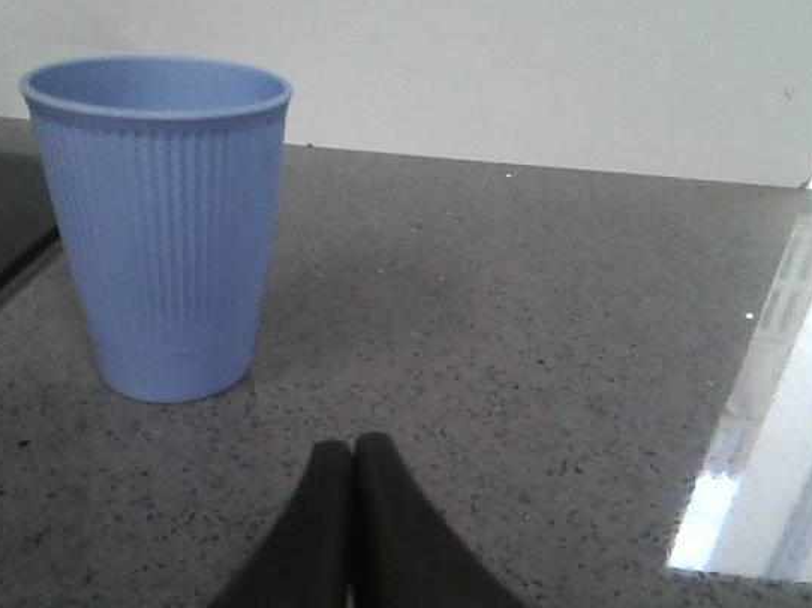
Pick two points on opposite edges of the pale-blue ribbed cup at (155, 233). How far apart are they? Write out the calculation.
Actual size ≈ 12.4 cm
Opposite edges: (155, 56), (155, 400)
Size in the image = 400 − 56 = 344 px
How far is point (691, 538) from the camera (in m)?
0.220
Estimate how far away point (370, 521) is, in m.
0.087
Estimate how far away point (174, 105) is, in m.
0.269
